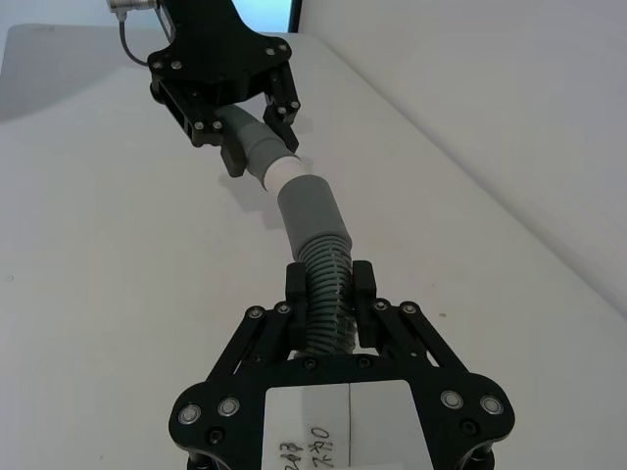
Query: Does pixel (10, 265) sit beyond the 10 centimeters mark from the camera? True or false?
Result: True.
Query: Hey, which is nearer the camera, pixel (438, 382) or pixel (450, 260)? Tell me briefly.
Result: Pixel (438, 382) is in front.
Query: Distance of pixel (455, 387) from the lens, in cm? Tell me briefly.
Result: I'd say 11.1 centimeters.
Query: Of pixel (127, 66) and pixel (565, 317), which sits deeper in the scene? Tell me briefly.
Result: Pixel (127, 66) is farther.
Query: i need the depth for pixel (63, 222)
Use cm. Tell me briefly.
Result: It's roughly 36.2 centimeters from the lens.
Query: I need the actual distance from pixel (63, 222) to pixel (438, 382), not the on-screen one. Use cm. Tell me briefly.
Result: The distance is about 37.5 centimeters.
